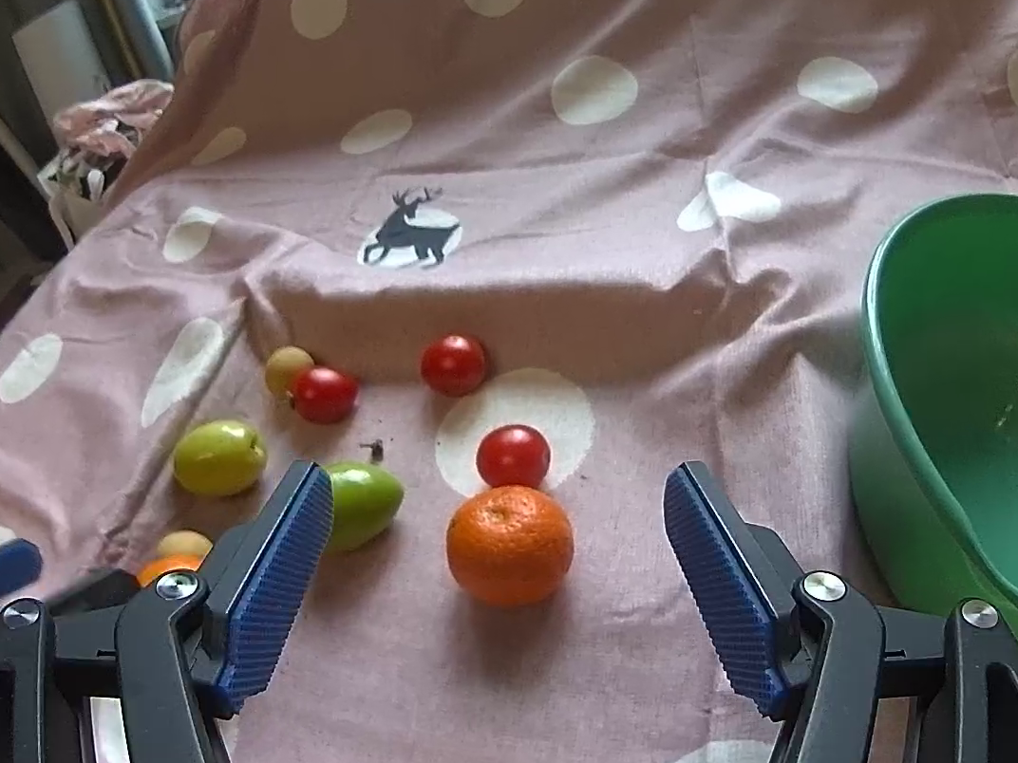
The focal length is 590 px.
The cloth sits 41.5 cm from the camera.
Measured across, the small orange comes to 4.1 cm.
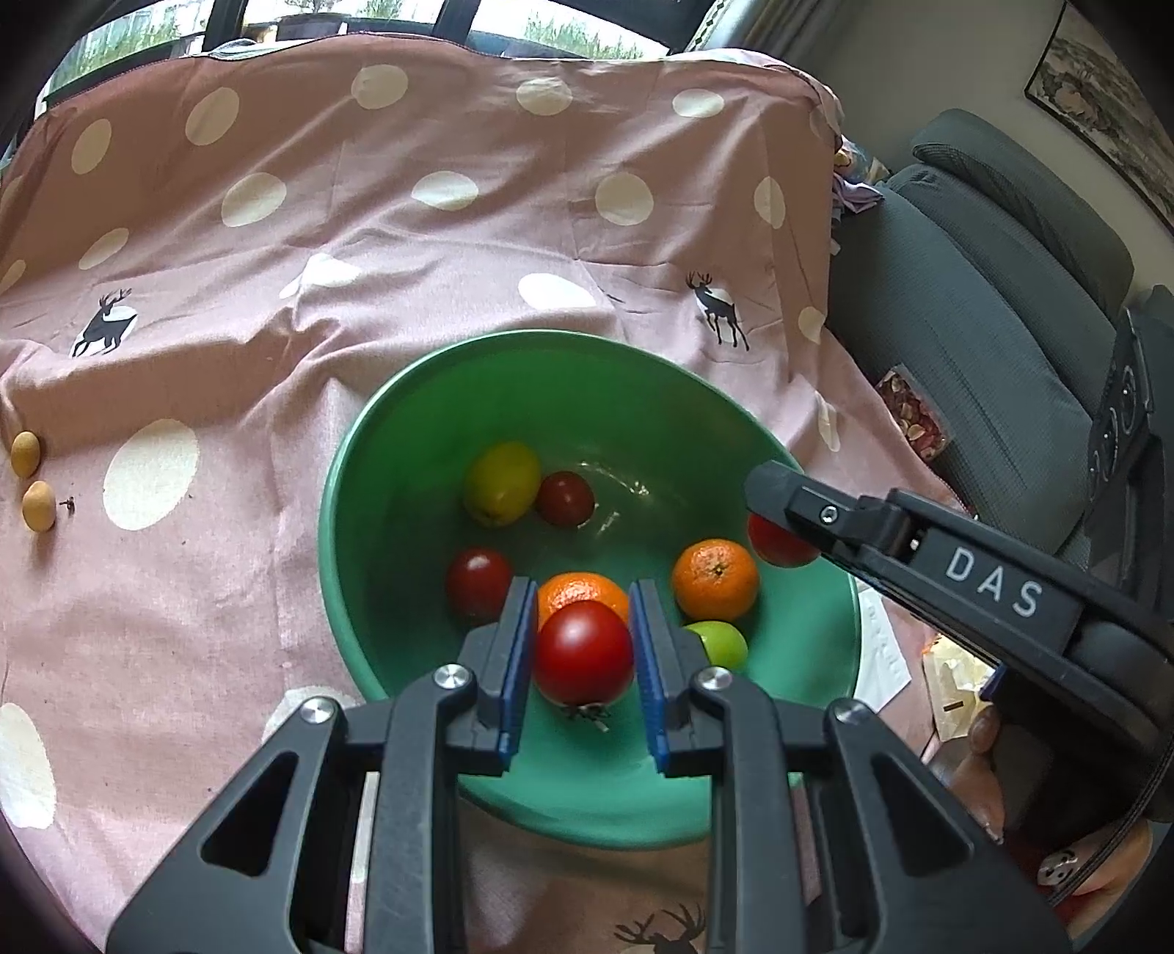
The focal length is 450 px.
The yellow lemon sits 19.8 cm from the camera.
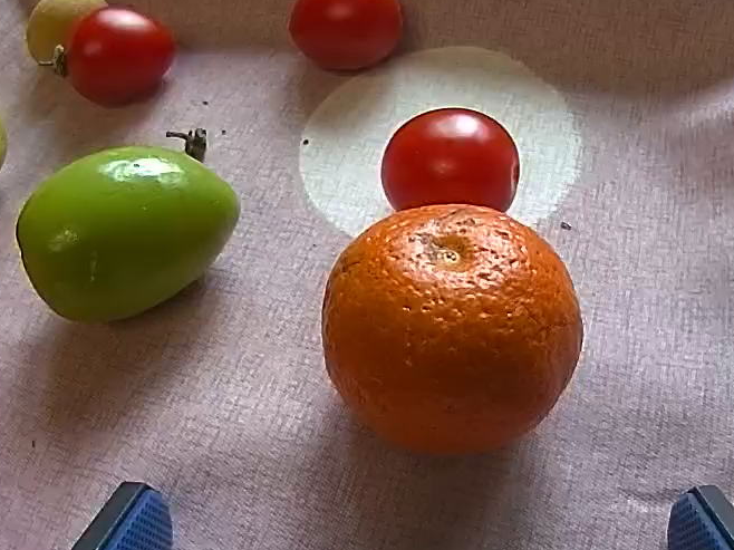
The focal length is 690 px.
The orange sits 9.7 cm from the camera.
